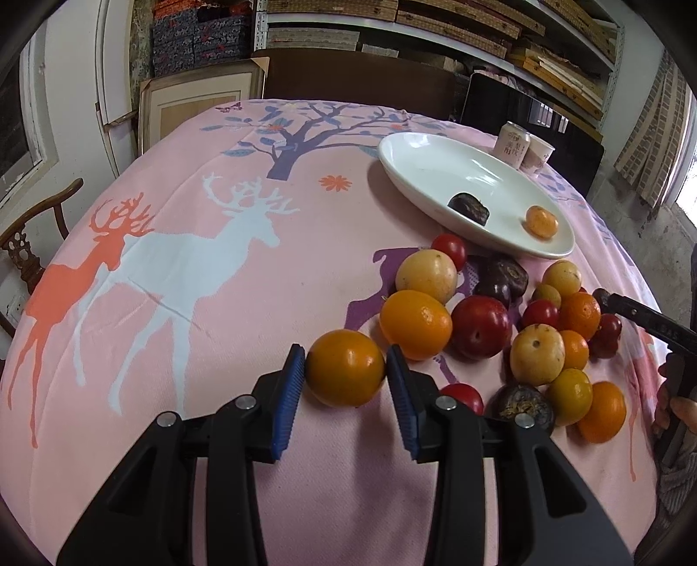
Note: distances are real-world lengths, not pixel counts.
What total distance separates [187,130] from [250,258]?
0.35 m

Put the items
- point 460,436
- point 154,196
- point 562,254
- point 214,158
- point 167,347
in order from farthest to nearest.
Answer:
point 214,158 → point 154,196 → point 562,254 → point 167,347 → point 460,436

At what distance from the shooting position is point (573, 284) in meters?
0.17

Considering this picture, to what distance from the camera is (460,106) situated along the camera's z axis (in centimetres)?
93.9

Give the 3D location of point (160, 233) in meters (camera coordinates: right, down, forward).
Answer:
(-0.149, -0.044, 0.178)

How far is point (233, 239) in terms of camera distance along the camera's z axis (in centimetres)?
18.9

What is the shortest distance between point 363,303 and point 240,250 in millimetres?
96

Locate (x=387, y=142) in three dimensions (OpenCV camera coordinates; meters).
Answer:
(0.050, -0.168, 0.276)

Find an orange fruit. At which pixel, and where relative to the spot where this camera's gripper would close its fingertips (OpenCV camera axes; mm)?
(345, 367), offset (1, -2, -24)

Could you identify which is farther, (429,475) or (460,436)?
(429,475)

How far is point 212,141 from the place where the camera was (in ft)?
1.01

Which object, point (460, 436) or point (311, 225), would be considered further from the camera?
point (311, 225)

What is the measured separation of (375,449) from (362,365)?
1.88 inches

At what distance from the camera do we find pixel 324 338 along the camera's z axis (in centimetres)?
11.7

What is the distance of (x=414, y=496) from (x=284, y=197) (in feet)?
0.81

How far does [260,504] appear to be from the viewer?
87 mm

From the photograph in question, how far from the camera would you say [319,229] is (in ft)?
0.70

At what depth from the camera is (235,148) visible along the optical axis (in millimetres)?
300
